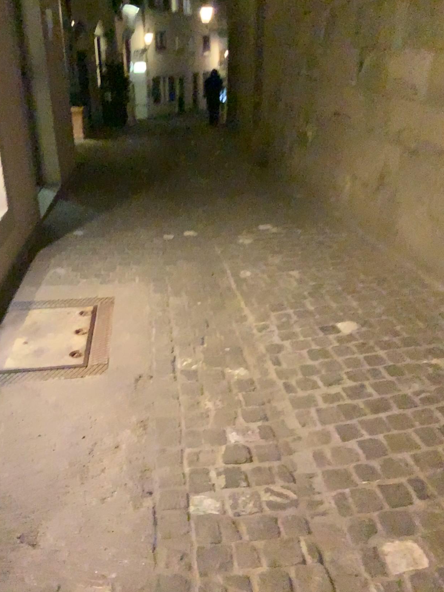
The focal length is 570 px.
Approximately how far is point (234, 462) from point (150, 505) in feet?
1.11

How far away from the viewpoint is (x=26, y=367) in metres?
2.55

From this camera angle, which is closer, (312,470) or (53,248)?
(312,470)

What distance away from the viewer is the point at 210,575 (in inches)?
62.5

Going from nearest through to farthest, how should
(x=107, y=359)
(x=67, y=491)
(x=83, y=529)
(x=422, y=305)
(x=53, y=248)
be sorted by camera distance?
1. (x=83, y=529)
2. (x=67, y=491)
3. (x=107, y=359)
4. (x=422, y=305)
5. (x=53, y=248)

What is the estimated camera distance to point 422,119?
349 centimetres

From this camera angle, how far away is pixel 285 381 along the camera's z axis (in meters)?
2.48

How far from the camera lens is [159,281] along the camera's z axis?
3521 mm

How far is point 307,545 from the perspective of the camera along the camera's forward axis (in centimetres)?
168

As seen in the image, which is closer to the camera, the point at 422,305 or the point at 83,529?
the point at 83,529

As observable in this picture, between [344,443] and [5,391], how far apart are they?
1.38m

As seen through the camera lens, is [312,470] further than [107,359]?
No

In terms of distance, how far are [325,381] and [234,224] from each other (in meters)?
2.37

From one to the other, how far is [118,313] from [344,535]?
1754 mm

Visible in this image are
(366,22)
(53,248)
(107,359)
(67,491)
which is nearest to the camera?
(67,491)

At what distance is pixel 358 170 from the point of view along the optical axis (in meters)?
4.53

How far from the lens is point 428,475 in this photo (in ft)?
6.24

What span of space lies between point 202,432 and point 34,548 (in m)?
0.70

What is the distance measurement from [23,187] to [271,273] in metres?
1.78

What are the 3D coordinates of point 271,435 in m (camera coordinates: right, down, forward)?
(0.19, 0.52, 2.14)

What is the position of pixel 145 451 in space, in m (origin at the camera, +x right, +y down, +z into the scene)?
(-0.27, 0.55, 2.05)

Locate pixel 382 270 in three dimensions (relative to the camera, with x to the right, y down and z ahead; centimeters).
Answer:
(101, -16, 358)

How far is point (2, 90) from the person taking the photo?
136 inches
